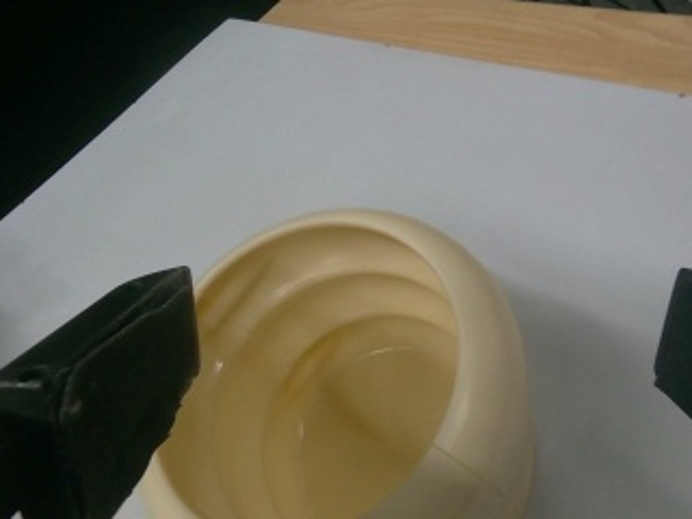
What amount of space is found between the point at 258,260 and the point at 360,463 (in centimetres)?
9.8

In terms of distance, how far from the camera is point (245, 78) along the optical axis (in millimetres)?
391

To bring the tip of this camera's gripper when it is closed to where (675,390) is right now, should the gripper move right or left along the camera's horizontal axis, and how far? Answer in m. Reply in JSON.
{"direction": "right", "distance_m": 0.043}

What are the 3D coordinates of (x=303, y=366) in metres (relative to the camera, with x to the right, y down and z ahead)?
(-0.017, 0.043, 0.190)

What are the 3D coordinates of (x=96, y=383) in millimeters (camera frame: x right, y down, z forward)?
(-31, 15, 60)

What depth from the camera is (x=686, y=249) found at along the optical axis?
0.624ft

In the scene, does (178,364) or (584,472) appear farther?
(584,472)

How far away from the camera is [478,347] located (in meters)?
0.100

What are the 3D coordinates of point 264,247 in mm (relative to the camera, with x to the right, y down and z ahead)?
(-24, -4, 143)

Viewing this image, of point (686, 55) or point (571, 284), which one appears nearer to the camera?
point (571, 284)

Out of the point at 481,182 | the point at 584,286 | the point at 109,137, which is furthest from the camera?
the point at 109,137

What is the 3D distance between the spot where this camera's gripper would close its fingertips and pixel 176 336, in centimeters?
5.6

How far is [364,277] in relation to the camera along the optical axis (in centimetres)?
16.2

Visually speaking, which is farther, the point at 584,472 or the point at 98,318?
the point at 584,472

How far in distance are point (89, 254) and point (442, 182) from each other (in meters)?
0.243

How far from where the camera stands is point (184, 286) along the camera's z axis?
8.1 centimetres

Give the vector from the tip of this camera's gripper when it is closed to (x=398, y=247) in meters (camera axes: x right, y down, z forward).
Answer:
(-0.001, -0.010, 0.022)

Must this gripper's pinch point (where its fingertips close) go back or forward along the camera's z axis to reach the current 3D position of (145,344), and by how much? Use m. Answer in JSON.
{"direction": "back", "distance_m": 0.042}

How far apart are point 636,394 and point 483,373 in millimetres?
110

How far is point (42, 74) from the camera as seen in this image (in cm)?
48.1

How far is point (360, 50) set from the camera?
14.19 inches

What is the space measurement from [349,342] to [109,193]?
0.855ft

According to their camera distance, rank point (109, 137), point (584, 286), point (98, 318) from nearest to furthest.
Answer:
point (98, 318)
point (584, 286)
point (109, 137)

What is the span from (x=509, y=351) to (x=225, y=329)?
0.090 m

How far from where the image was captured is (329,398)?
0.203 meters

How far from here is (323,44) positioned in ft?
1.260

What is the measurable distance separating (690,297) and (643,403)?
0.375ft
